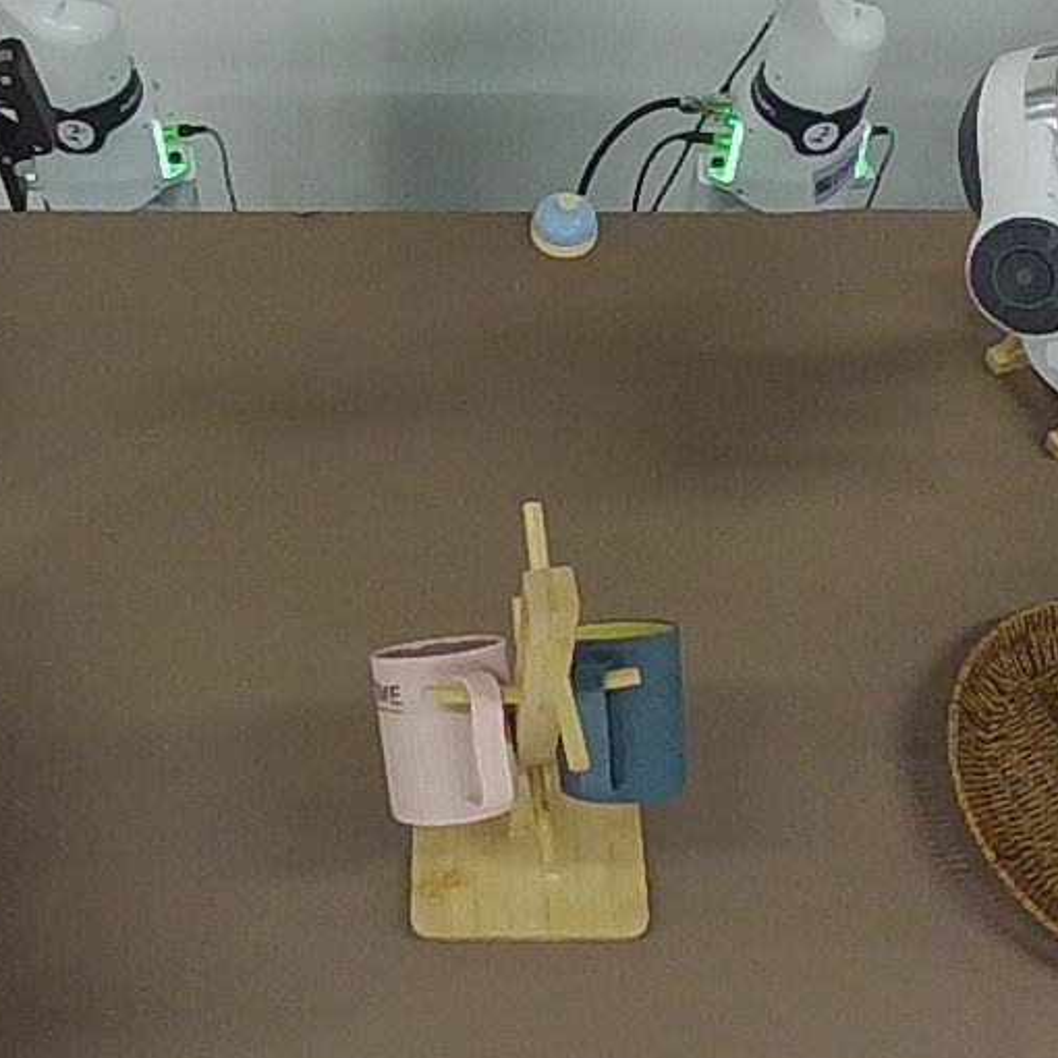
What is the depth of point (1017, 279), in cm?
74.4
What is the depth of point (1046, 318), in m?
0.74
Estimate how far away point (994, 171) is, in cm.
76.2
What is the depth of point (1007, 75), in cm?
76.7
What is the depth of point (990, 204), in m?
0.76
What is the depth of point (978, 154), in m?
0.78
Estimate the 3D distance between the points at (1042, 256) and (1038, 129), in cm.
7.8
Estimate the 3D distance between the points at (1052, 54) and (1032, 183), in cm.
8.2
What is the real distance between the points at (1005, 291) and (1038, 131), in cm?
9.5
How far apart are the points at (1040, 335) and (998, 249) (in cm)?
5.9
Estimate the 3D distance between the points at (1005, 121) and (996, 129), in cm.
0.6
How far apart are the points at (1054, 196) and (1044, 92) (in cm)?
6.4
